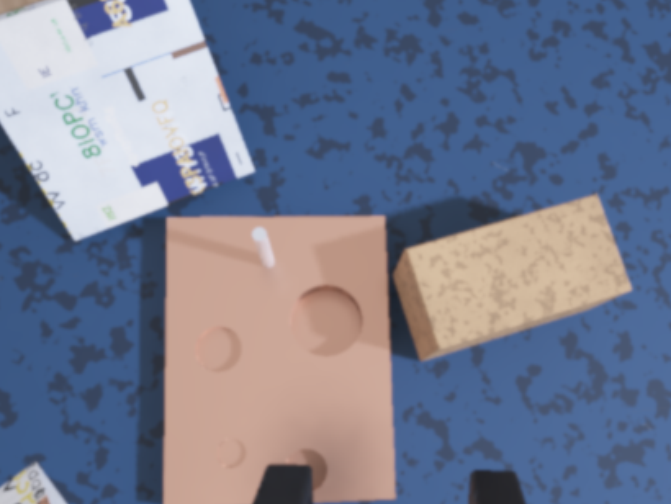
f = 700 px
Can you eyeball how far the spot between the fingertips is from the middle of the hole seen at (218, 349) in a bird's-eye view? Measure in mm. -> 85
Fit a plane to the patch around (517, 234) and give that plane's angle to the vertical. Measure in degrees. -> 90
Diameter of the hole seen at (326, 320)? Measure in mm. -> 38
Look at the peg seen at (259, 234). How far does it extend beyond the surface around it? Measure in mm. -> 53
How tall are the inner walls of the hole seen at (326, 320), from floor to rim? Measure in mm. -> 14
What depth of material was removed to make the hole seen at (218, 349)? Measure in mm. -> 6
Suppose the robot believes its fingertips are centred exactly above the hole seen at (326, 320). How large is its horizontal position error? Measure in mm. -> 71
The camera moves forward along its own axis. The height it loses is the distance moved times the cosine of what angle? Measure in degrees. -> 14
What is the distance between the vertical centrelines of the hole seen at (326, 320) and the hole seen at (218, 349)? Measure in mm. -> 57
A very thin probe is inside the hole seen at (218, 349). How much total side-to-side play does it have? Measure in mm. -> 23
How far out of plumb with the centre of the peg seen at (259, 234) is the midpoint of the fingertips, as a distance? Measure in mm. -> 109
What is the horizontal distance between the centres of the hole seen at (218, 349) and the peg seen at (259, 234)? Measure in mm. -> 52
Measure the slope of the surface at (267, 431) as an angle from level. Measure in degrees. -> 0
